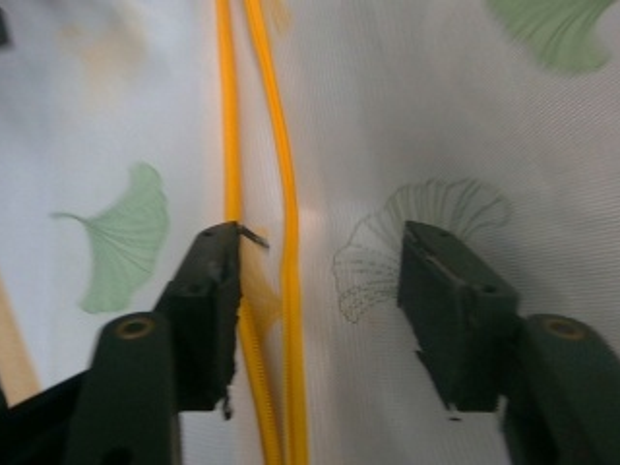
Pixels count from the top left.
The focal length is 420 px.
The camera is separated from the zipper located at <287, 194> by 5.5 in.
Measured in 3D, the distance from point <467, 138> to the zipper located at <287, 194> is 2.3 in.
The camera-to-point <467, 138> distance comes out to 5.3 in.
